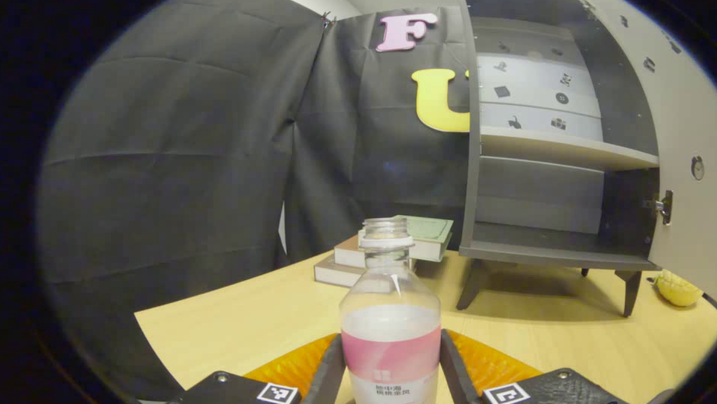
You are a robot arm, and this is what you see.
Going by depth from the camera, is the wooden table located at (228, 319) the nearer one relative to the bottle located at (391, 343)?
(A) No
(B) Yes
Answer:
(A) No
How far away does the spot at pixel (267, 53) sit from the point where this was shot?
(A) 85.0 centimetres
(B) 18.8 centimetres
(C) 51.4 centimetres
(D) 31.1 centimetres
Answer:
(A) 85.0 centimetres
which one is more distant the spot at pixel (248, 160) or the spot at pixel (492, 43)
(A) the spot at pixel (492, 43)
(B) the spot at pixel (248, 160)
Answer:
(B) the spot at pixel (248, 160)
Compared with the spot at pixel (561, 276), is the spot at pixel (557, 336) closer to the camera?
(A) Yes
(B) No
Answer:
(A) Yes
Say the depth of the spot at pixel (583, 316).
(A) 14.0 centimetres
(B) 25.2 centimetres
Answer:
(B) 25.2 centimetres
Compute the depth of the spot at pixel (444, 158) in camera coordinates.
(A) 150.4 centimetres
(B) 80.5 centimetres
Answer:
(B) 80.5 centimetres
